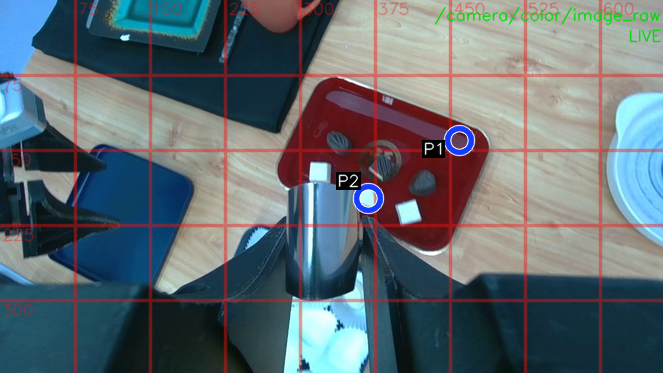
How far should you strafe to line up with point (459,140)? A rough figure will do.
right: 7 inches
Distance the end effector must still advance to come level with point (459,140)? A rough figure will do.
9 inches
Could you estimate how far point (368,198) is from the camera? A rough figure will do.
16 inches
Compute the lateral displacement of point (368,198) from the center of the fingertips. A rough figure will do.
right: 2 inches
